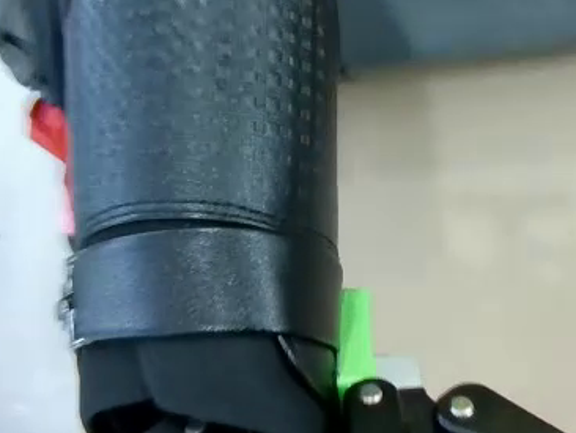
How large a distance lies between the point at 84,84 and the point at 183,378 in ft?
0.199

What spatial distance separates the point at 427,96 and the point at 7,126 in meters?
1.833

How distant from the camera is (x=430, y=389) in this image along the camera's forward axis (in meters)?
0.401

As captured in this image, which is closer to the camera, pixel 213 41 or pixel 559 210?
pixel 213 41

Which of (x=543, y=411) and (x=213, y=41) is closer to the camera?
(x=213, y=41)

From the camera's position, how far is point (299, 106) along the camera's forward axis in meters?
0.111

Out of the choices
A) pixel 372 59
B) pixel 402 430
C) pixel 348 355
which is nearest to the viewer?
pixel 402 430

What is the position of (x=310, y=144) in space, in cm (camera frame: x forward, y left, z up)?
(11.2, -0.4, 1.4)

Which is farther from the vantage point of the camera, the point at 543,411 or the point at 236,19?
the point at 543,411

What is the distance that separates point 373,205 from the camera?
1.388 ft

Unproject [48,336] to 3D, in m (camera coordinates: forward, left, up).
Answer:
(1.720, 0.776, -0.395)

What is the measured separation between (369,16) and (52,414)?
5.796 ft

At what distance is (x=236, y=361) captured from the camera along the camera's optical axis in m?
0.098

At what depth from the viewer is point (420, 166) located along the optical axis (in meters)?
0.410

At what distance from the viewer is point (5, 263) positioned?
181.2 centimetres

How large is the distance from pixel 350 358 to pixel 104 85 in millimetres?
75

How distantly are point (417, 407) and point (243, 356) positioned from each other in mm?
35

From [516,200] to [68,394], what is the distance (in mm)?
1663

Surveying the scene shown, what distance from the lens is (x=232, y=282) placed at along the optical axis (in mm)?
100

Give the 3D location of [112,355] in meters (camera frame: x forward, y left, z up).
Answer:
(0.102, 0.033, -0.026)

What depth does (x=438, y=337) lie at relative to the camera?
0.401 m

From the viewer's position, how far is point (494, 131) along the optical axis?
1.282ft

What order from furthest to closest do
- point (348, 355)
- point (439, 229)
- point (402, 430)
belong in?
point (439, 229) > point (348, 355) > point (402, 430)
